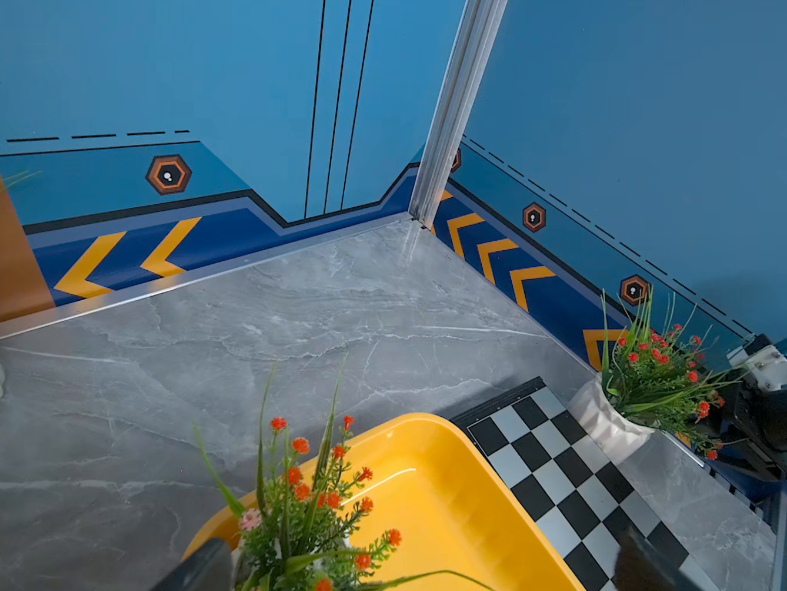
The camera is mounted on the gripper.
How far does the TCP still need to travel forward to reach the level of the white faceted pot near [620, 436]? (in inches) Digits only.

11.7

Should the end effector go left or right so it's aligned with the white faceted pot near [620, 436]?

right

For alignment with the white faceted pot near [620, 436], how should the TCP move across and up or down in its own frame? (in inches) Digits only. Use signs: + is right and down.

[8.9, 8.7]

